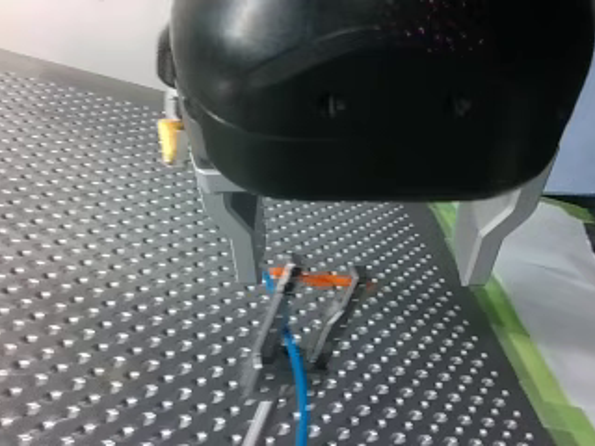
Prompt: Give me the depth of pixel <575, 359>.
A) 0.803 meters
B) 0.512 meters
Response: B

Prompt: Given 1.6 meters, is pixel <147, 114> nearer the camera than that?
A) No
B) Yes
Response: B

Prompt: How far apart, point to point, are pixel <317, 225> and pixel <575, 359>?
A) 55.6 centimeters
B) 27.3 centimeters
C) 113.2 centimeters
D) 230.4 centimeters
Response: B

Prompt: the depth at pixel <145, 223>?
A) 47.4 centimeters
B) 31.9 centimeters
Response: A

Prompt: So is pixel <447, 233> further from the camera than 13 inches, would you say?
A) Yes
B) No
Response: A

